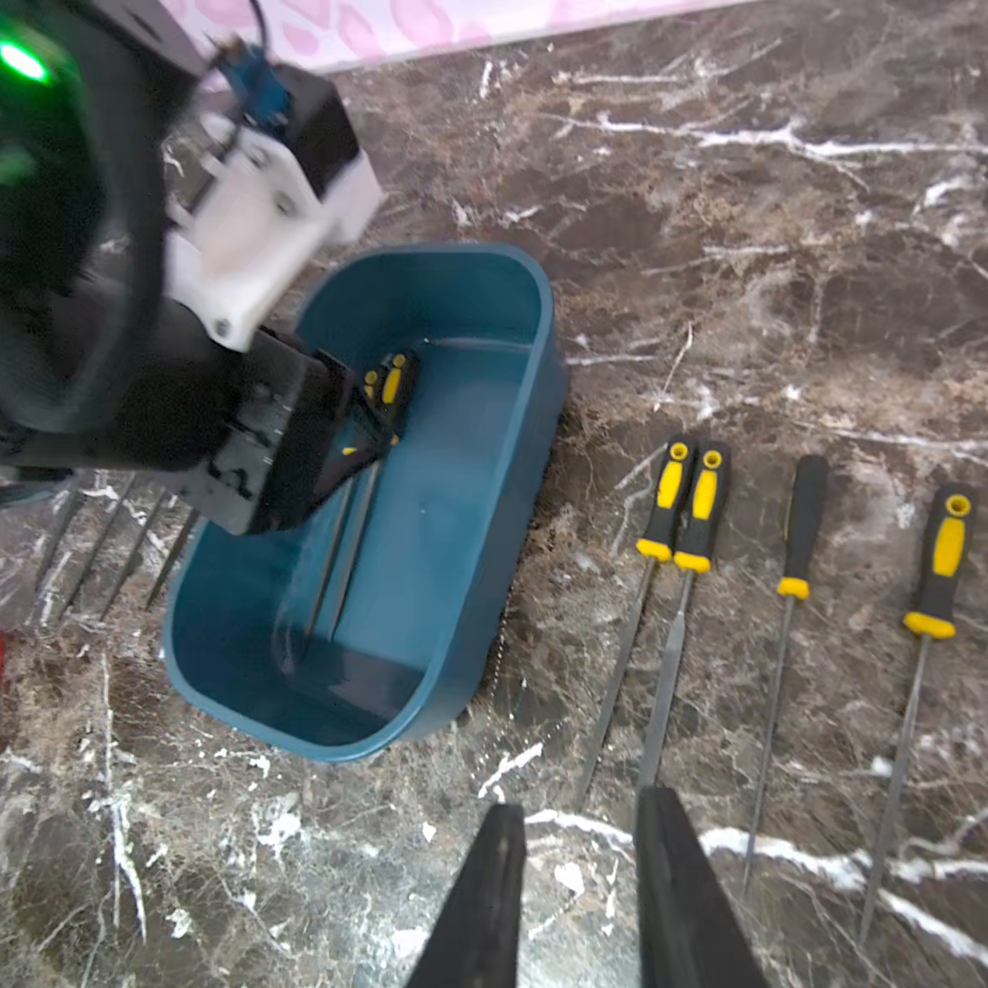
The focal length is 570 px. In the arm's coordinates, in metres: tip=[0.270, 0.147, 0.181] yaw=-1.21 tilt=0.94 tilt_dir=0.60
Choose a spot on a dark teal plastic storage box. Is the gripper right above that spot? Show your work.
Dark teal plastic storage box: at (378, 684)
Where the gripper would land: (701, 816)
Error right in the picture ≈ -0.164 m
Error up in the picture ≈ 0.056 m
Picture right, in the arm's axes = (cos(yaw), sin(yaw)) = (cos(-1.21), sin(-1.21)) = (0.353, -0.936)
Picture up, in the arm's axes = (-sin(yaw), cos(yaw)) = (0.936, 0.353)
Move = error right × picture right + error up × picture up = -0.164 × (0.353, -0.936) + 0.056 × (0.936, 0.353) = (-0.005, 0.173) m
Target = tip + move = (0.270, 0.147) + (-0.005, 0.173) = (0.265, 0.320) m
Distance to move = √((-0.005)² + 0.173²) = 0.173 m
Lined up (within 0.02 m)? 0.173 ≥ 0.02, so no
